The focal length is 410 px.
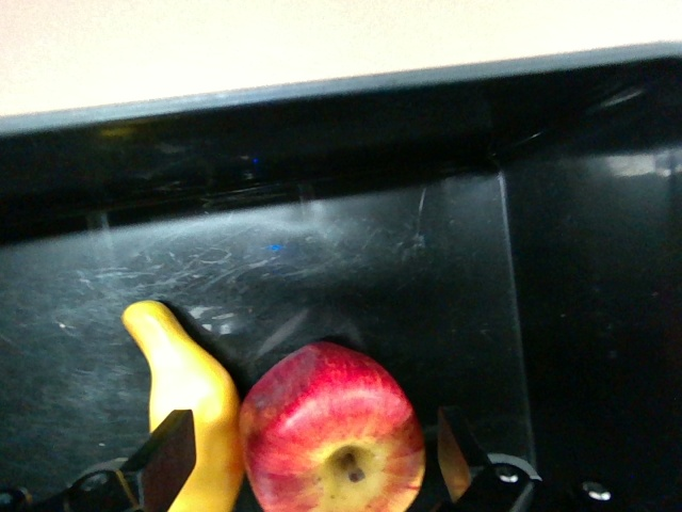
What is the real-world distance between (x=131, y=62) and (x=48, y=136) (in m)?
0.113

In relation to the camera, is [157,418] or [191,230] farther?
[191,230]

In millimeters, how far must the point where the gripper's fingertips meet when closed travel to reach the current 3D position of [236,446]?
38

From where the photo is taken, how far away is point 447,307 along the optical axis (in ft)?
0.688

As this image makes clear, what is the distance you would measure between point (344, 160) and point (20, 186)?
111mm

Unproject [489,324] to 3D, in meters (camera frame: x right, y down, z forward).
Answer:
(0.076, 0.033, 0.214)

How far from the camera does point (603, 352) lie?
16.5 cm

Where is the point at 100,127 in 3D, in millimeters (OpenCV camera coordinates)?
(-53, -29, 89)

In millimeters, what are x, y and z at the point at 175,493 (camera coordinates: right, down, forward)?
(-55, 75, 132)

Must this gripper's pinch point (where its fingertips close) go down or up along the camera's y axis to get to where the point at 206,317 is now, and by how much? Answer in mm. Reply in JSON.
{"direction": "up", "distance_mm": 36}

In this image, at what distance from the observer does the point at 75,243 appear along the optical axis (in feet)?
0.595

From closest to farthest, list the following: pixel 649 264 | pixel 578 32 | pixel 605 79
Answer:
1. pixel 605 79
2. pixel 649 264
3. pixel 578 32

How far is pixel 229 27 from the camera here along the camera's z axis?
184 millimetres

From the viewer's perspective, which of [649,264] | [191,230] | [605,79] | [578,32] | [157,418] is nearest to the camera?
[605,79]

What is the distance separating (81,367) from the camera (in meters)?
0.185

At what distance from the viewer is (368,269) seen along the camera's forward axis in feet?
0.663

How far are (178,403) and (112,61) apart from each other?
0.489 feet

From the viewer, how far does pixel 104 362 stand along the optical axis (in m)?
0.187

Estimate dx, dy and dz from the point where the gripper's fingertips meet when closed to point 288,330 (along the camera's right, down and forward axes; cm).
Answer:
(-1.7, -2.9, 3.4)

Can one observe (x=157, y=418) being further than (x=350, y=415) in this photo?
Yes

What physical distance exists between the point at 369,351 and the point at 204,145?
0.129 metres

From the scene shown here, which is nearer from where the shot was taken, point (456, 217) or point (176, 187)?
point (176, 187)

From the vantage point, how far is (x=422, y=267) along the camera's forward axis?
20.6 centimetres

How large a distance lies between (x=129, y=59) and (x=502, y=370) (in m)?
0.233

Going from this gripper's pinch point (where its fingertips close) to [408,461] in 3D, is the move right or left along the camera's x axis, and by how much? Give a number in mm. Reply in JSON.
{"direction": "right", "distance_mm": 33}

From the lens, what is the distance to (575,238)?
169 millimetres

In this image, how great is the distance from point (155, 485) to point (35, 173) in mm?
95
